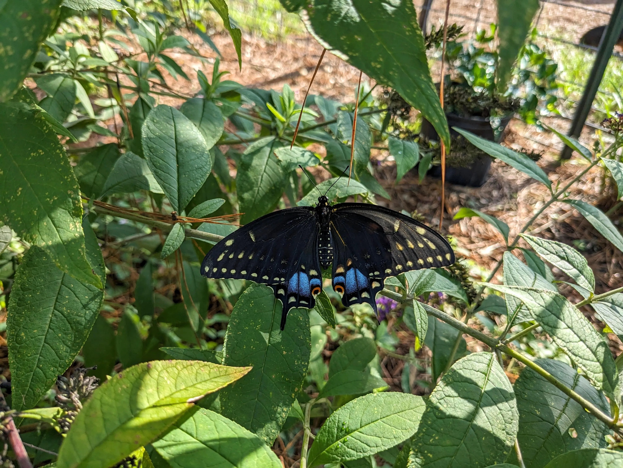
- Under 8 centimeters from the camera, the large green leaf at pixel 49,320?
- No.
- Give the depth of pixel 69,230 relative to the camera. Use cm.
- The estimated depth of pixel 69,230 from the camera is 13.4 centimeters.
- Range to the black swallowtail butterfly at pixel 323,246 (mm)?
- The camera is separated from the black swallowtail butterfly at pixel 323,246 by 236 millimeters.
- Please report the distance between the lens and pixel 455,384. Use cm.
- Measured from the camera, pixel 455,384 is 16.2 centimeters away.
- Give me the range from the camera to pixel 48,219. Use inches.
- Measured from the camera, pixel 48,219 is 5.3 inches away.
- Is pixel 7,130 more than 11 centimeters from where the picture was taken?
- Yes.
